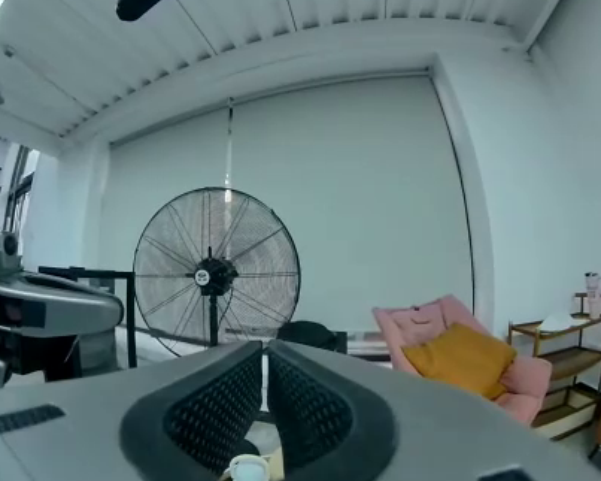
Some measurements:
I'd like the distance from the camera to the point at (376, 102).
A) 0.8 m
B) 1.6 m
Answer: B
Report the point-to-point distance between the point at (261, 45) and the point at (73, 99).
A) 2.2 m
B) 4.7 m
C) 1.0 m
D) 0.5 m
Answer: A
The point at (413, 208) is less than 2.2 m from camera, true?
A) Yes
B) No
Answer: A
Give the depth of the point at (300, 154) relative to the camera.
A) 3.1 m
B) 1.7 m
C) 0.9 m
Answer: B
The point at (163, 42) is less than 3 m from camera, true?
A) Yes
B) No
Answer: A
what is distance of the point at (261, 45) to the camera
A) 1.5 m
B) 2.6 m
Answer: A
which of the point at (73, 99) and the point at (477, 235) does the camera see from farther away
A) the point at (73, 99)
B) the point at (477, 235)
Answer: A
